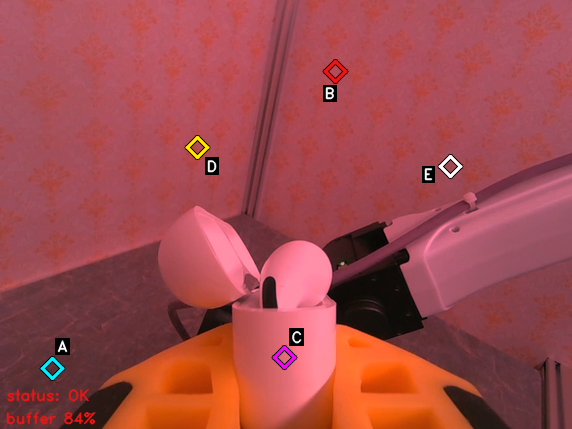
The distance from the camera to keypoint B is 76.4cm.
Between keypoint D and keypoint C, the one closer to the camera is keypoint C.
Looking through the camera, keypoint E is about 67.3cm away.
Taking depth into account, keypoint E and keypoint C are 70.2cm apart.
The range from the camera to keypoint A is 42.5cm.
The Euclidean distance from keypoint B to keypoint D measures 34.2cm.
